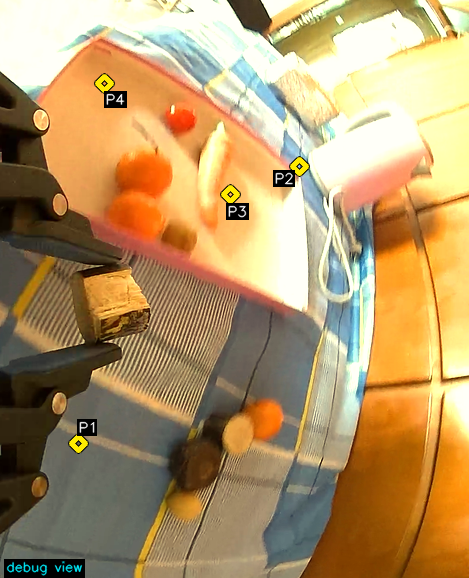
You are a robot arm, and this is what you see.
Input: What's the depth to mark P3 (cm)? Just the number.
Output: 29.0
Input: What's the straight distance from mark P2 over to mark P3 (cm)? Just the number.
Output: 24.6
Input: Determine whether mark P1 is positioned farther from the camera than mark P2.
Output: no
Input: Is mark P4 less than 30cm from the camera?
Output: yes
